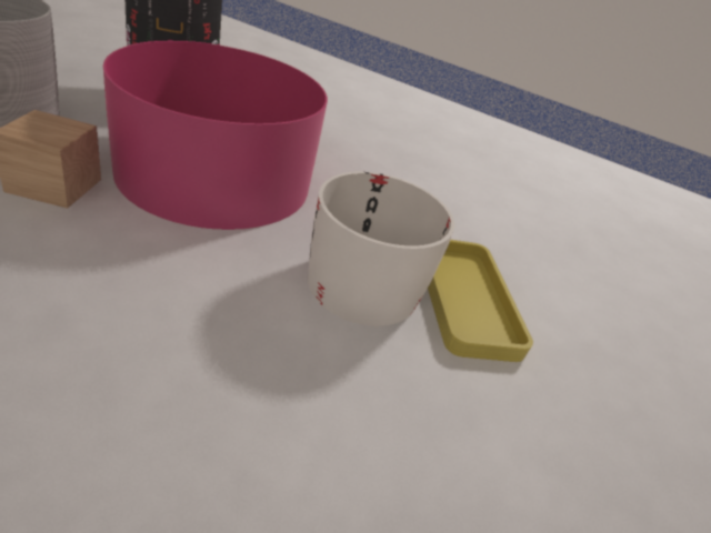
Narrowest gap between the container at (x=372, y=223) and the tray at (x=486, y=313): 0.006 meters
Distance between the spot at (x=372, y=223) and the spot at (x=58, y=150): 0.171 meters
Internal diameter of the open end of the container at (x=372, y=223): 0.066 meters
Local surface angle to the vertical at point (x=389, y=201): 2°
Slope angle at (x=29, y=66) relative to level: 88°
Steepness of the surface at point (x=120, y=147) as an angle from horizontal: 89°
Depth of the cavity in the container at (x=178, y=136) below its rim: 0.063 meters
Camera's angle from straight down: 54°
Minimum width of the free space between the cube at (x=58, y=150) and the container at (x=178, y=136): 0.006 meters
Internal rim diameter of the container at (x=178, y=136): 0.126 meters
